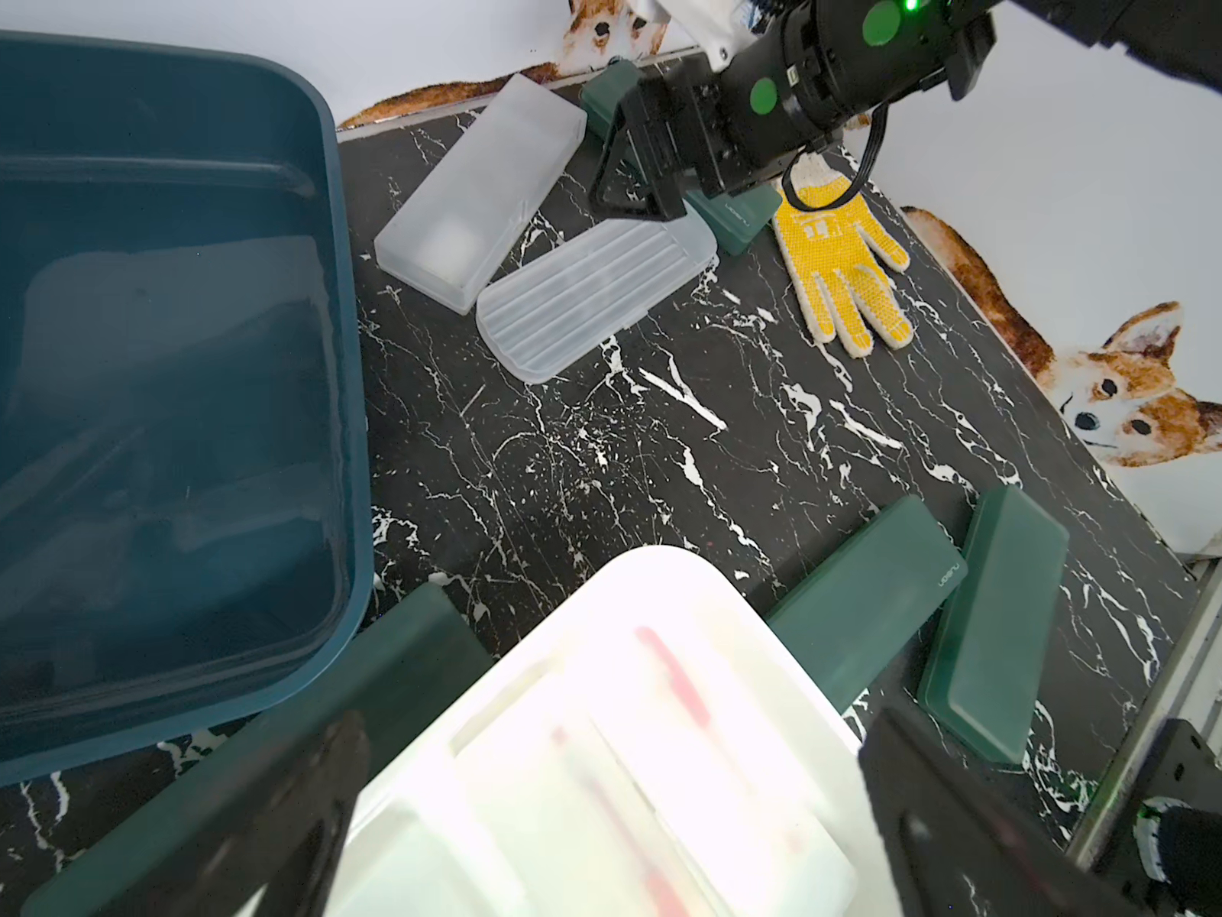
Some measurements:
Operator: Were the photo reflected across its vertical midline, where would the yellow glove end up, left or right?
Robot: left
Operator: If the dark green case located at column 990, row 644 were pushed a little toward the right edge of the frame, would it get farther from the centre?
Robot: yes
